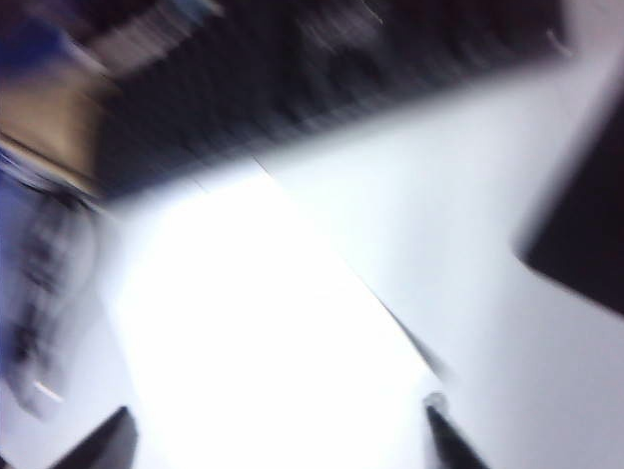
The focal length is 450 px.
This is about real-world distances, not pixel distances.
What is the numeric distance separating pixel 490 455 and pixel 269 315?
0.160 m

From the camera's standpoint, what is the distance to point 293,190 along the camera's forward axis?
1.040 ft

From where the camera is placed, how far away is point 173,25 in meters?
0.387

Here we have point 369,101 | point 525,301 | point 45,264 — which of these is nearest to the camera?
point 525,301

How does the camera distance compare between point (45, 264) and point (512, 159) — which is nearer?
point (512, 159)

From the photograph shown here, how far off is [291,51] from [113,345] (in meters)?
0.332

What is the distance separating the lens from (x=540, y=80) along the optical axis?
21.4 centimetres

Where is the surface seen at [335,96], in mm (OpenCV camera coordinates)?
(14, -78, 257)

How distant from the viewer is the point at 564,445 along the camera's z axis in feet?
0.599

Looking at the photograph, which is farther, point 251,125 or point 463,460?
point 251,125

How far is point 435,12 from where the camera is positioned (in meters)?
0.213

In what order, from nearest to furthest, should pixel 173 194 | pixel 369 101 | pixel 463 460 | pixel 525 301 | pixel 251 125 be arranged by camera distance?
pixel 463 460 → pixel 525 301 → pixel 369 101 → pixel 251 125 → pixel 173 194

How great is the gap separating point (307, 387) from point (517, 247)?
148mm

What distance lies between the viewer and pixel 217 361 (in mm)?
338

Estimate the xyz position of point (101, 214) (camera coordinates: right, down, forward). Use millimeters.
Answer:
(-241, -23, 526)

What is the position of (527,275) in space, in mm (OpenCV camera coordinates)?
(97, 18, 203)

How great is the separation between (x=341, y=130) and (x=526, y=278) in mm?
136

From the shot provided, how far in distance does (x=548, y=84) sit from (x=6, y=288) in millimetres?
623

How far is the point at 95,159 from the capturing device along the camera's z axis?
47.2 cm

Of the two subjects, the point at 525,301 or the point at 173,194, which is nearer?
the point at 525,301

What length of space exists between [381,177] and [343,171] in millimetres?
30

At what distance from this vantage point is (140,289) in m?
0.435

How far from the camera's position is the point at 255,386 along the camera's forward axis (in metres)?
0.308
